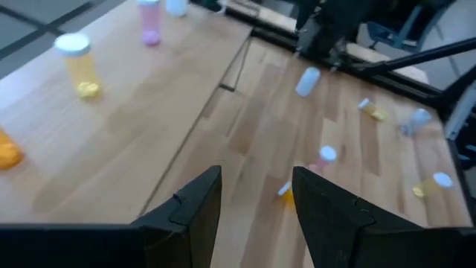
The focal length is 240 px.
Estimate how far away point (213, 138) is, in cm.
43.7
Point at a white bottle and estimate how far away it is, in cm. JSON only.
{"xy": [309, 78], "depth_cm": 52.5}
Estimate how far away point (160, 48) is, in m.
0.319
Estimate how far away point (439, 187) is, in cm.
42.1
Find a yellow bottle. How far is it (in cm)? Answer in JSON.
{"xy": [71, 43], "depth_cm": 20.9}
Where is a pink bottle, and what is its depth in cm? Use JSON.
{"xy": [152, 16], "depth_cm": 29.7}
